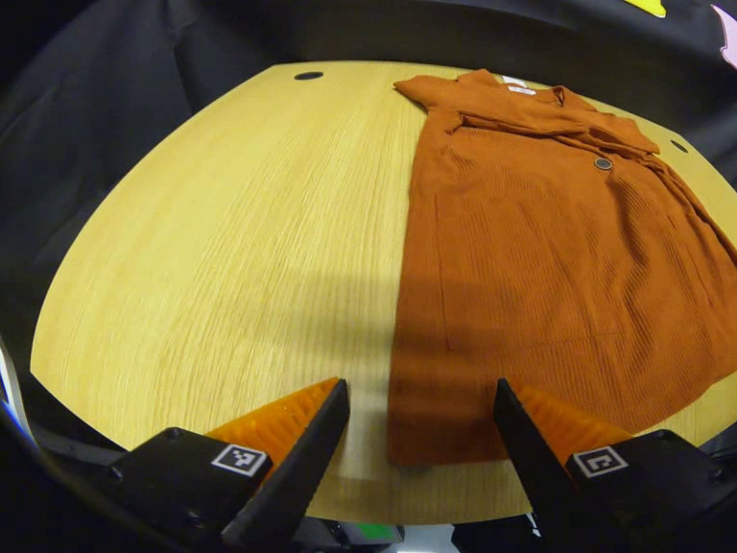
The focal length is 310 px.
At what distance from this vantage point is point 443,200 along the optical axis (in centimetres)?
21.0

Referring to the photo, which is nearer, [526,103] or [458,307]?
[458,307]

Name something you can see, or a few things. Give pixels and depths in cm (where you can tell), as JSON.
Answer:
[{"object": "hem", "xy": [440, 451], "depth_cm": 12.2}, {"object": "button", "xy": [603, 163], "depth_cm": 23.9}, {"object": "garment", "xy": [556, 269], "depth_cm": 17.0}, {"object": "table", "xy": [220, 269], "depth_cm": 19.3}, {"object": "sleeve", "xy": [556, 125], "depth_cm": 26.9}, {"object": "collar", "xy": [522, 91]}]

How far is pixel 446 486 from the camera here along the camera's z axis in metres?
0.11

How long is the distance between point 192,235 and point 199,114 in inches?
13.04

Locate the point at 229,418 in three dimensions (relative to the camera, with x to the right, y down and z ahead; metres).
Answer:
(-0.078, 0.085, 0.137)

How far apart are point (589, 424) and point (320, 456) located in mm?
101

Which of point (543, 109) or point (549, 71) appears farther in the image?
point (549, 71)

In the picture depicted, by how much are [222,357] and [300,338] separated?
0.05 metres

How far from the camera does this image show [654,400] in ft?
0.35

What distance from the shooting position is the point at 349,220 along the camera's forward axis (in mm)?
211

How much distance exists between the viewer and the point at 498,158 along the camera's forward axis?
241 mm

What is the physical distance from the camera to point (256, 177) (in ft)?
0.82

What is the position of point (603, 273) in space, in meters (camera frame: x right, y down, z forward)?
(0.158, -0.001, 0.164)

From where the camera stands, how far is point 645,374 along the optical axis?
11.8cm

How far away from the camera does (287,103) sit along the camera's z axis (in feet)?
1.17

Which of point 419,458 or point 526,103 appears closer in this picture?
point 419,458

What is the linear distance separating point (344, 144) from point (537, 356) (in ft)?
0.86
